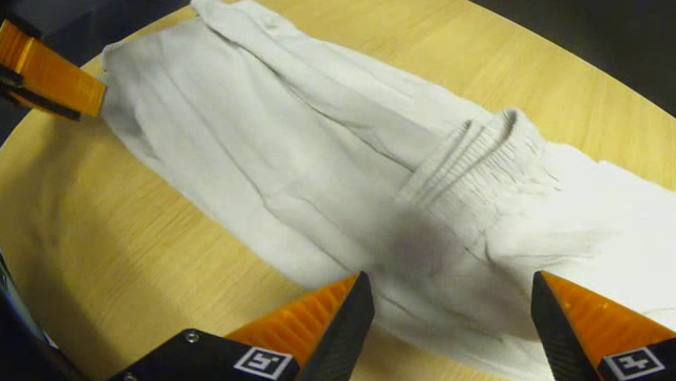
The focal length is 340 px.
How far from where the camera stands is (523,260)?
18.2cm

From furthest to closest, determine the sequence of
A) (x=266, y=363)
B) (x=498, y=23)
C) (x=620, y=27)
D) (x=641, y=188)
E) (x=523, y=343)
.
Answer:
1. (x=498, y=23)
2. (x=620, y=27)
3. (x=641, y=188)
4. (x=523, y=343)
5. (x=266, y=363)

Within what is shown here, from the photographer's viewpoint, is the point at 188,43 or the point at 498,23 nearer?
the point at 188,43

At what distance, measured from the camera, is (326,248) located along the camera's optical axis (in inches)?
8.61

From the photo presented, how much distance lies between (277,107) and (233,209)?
0.106 metres

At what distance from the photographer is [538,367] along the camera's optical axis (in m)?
0.166

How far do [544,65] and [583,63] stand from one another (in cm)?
8.0

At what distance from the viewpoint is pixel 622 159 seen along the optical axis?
10.86 inches

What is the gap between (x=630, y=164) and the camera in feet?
0.889

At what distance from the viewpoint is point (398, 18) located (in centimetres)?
40.3

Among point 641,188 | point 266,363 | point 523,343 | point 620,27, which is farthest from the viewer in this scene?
point 620,27

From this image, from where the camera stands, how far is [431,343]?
19.2 cm

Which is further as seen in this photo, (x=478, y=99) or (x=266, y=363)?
(x=478, y=99)

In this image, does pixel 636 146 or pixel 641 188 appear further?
pixel 636 146

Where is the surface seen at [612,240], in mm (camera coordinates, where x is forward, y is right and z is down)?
(177, 187, 51)

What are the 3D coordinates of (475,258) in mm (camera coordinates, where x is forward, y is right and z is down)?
(191, 81, 50)

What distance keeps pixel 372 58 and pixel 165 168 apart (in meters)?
0.240

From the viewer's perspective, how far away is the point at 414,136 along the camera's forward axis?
0.258m

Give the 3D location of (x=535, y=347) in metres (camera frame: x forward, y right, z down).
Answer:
(0.167, 0.111, 0.122)

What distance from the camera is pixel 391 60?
35.3cm

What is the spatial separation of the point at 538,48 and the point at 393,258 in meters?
0.405

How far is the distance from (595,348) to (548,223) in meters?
0.154

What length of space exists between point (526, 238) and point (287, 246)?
160mm
